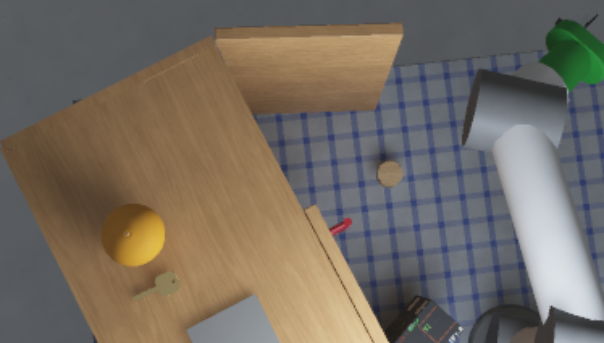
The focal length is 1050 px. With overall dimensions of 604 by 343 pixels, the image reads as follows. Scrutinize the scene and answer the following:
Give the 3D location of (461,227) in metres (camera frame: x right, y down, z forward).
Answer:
(0.255, 0.090, 1.668)

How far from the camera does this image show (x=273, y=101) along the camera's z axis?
155.8 cm

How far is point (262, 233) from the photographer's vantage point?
1.111 m

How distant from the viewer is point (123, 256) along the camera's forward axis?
1.061 meters

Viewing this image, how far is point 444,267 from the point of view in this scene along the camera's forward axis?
5.454 ft

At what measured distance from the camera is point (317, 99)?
155.5 cm

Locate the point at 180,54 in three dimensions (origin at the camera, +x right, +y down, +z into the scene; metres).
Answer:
(-0.129, -0.125, 1.129)

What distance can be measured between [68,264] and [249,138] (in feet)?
0.740

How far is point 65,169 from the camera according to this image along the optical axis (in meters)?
1.120

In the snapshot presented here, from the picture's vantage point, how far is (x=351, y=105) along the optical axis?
5.346 ft

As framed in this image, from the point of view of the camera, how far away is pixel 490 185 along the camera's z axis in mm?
1673

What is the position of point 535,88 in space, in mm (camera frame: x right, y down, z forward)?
(290, -103, 1280)

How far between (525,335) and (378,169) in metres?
0.379

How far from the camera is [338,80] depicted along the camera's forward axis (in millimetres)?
1395

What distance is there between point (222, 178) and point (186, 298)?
129 millimetres
